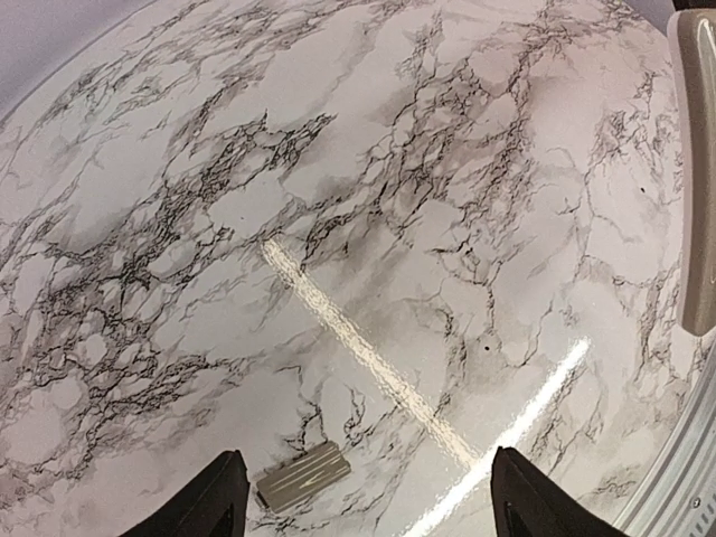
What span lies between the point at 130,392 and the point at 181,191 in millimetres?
151

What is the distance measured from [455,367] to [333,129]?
197 millimetres

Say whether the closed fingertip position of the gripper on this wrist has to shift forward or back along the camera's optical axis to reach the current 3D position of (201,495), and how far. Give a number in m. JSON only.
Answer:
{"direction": "back", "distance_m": 0.026}

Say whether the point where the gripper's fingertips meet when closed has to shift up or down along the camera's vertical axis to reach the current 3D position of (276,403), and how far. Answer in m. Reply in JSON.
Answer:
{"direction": "down", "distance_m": 0.025}

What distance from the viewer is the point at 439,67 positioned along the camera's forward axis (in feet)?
1.005

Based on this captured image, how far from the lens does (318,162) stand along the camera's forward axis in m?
0.270

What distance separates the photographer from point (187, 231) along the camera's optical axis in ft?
0.820

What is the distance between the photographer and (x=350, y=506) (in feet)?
0.671

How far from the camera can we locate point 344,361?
0.757ft

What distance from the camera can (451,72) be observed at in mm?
306

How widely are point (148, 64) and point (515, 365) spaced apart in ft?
1.401

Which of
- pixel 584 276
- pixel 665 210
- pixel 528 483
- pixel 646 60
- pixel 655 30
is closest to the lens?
pixel 528 483

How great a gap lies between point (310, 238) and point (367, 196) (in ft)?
0.167

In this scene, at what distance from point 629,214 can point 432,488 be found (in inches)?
10.87

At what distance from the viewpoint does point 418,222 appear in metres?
0.260

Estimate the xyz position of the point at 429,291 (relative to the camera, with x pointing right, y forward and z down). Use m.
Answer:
(0.042, 0.246, 0.010)

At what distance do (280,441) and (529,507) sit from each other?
0.588ft

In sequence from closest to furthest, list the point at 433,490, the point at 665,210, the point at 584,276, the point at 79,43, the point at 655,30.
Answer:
the point at 433,490, the point at 584,276, the point at 665,210, the point at 79,43, the point at 655,30

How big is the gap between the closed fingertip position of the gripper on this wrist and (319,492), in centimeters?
14.2

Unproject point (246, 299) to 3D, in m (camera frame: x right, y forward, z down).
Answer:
(-0.077, 0.239, 0.015)

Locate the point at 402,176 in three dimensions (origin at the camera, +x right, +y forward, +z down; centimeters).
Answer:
(2.7, 27.0, -7.4)

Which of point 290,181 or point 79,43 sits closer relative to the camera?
point 290,181

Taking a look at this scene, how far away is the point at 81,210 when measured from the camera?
25.1 cm

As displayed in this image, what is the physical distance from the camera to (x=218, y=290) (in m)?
0.239

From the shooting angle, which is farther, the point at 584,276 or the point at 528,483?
the point at 584,276

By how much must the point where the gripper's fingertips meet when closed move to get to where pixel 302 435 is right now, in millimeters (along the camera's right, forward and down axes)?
(-39, 123, 45)
